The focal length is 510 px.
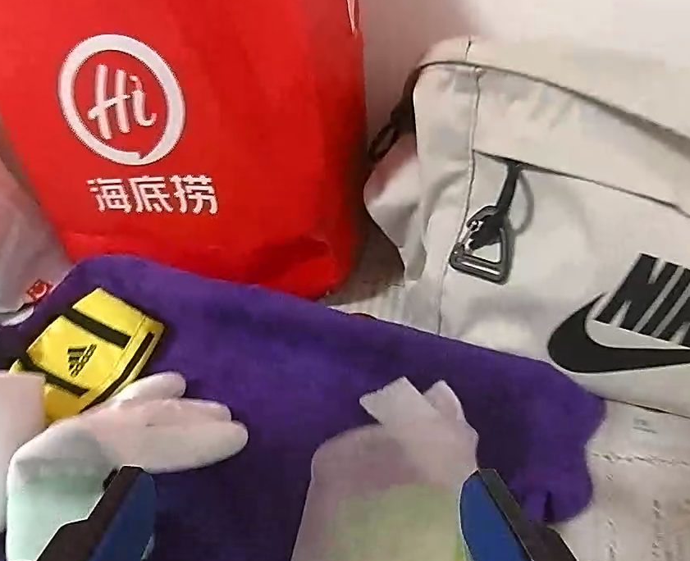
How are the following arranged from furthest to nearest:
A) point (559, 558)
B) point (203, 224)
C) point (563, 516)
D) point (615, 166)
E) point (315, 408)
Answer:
1. point (203, 224)
2. point (315, 408)
3. point (615, 166)
4. point (563, 516)
5. point (559, 558)

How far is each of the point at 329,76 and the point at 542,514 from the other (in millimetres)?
237

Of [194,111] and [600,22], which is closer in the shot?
[194,111]

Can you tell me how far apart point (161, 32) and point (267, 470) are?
0.234 m

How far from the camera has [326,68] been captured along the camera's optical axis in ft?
0.809

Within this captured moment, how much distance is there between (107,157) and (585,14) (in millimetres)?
332

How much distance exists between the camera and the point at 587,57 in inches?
9.14

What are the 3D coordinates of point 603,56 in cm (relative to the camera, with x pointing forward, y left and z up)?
(24.2, -14.8, 13.2)

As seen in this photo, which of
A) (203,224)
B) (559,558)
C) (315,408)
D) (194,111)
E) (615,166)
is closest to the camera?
(559,558)

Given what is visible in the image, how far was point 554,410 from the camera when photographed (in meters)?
0.235

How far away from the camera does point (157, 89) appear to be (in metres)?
0.245

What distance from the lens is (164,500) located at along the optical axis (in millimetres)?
234

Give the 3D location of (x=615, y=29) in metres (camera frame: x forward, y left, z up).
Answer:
(0.291, -0.193, 0.183)

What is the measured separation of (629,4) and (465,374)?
0.932ft

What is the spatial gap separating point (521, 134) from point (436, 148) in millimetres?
49

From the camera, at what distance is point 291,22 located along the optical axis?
0.214 m

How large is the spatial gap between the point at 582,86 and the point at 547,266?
95 mm

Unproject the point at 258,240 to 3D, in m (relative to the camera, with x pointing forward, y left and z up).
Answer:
(0.303, 0.052, 0.025)

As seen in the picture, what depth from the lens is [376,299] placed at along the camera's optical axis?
35.2cm

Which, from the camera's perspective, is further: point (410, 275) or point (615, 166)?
point (410, 275)

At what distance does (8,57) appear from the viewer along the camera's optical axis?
0.788ft

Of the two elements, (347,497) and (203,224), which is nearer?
(347,497)

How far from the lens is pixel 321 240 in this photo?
0.990 feet
